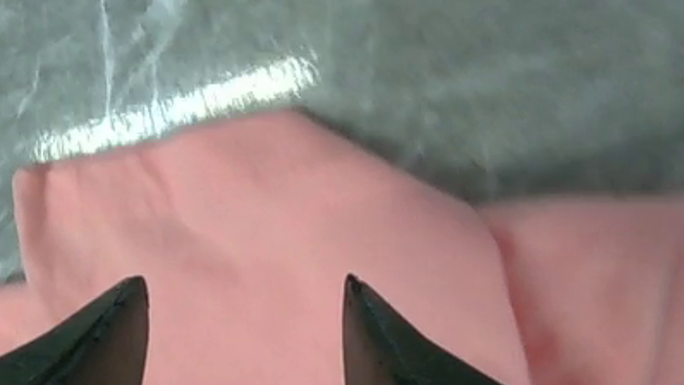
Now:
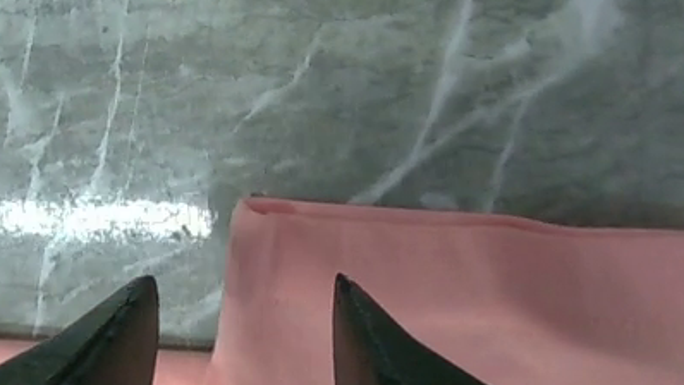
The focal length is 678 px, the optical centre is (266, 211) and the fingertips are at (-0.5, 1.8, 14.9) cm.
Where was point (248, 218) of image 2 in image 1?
[23, 177]
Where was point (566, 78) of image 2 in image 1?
[170, 43]
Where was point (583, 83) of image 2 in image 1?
[180, 43]
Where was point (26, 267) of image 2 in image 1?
out of view
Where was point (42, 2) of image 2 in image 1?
out of view
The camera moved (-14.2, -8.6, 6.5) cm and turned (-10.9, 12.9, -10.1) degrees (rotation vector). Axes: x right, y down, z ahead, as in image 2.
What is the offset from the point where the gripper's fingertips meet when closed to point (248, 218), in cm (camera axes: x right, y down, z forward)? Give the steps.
In image 1: (23, 177)
Lens distortion: small
Without the rotation = (23, 177) rotated by (10.9, -12.9, 10.1) degrees = (-157, -32)
Disparity in x = -157 - 248 = -405 px
Pixels from centre = -157 - 266 = -423 px
Depth = (focal length * move right - pixels from centre * move ahead) / disparity = (678 * (-14.2) - (-423) * 6.5) / (-405) = (-9627.6 - (-2749.5)) / (-405) = -6878.1 / (-405) = 17.0 cm
Right of the camera = (x - centre x) * depth / focal length = (248 - 266) * 17.0 / 678 = -0.5 cm
Down from the camera = (y - centre y) * depth / focal length = (218 - 211) * 17.0 / 678 = 0.2 cm
Offset = (right, down, depth) - fingertips = (-0.5, 0.2, 17.0) - (-0.5, 1.8, 14.9) = (0.0, -1.6, 2.1) cm
Between the fingers? no
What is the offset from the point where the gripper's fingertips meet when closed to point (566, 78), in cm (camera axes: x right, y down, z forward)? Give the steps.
In image 1: (170, 43)
Lens distortion: small
Without the rotation = (170, 43) rotated by (10.9, -12.9, 10.1) degrees = (42, -148)
Disparity in x = 42 - 566 = -524 px
Pixels from centre = 42 - 266 = -224 px
Depth = (focal length * move right - pixels from centre * move ahead) / disparity = (678 * (-14.2) - (-224) * 6.5) / (-524) = (-9627.6 - (-1456)) / (-524) = -8171.6 / (-524) = 15.6 cm
Right of the camera = (x - centre x) * depth / focal length = (566 - 266) * 15.6 / 678 = 6.9 cm
Down from the camera = (y - centre y) * depth / focal length = (78 - 211) * 15.6 / 678 = -3.1 cm
Offset = (right, down, depth) - fingertips = (6.9, -3.1, 15.6) - (-0.5, 1.8, 14.9) = (7.4, -4.9, 0.7) cm
Between the fingers? no
